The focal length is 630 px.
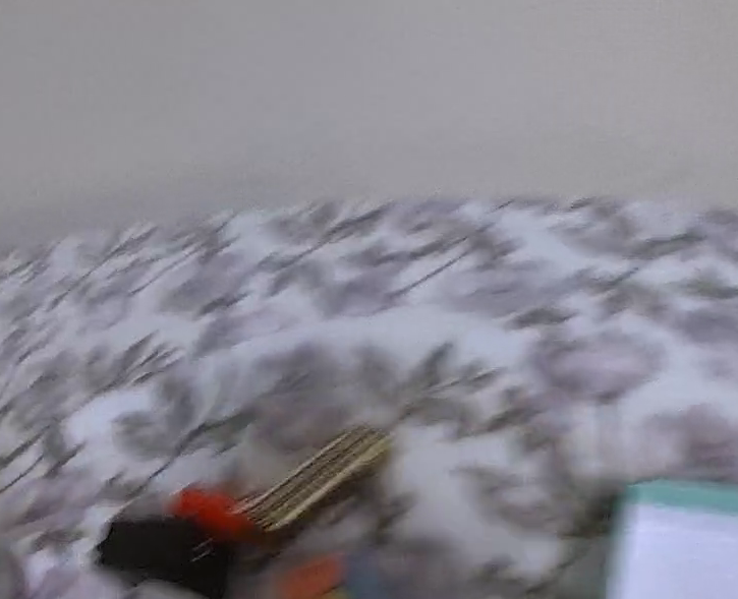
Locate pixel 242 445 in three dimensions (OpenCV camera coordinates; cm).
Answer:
(-6.7, 7.6, 32.1)

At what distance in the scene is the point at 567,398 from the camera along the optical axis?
0.968ft

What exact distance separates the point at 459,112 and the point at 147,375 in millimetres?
277

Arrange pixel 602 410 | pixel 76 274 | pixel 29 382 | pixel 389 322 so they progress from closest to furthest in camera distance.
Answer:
pixel 602 410
pixel 389 322
pixel 29 382
pixel 76 274

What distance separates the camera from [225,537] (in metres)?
0.261

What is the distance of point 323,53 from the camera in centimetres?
43.4

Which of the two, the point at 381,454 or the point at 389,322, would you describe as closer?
the point at 381,454

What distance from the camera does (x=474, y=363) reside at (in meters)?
0.325

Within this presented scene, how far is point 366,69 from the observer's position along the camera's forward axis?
432 mm

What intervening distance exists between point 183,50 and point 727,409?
448 millimetres

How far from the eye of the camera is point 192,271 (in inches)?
18.29

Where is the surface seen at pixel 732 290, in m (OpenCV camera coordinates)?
(0.212, -0.015, 0.327)

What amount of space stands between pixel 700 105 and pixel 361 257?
0.844ft

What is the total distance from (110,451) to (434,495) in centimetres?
19.8

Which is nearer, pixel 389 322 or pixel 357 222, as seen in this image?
pixel 389 322

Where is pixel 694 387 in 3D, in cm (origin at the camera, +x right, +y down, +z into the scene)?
(16.3, 3.8, 28.2)

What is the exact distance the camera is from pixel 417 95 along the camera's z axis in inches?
17.06

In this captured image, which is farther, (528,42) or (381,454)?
(528,42)

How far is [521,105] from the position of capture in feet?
1.358

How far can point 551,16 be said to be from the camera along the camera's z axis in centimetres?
37.2

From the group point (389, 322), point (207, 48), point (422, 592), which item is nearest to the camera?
point (422, 592)

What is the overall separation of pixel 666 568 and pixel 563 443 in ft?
0.257

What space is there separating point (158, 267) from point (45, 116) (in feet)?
0.716
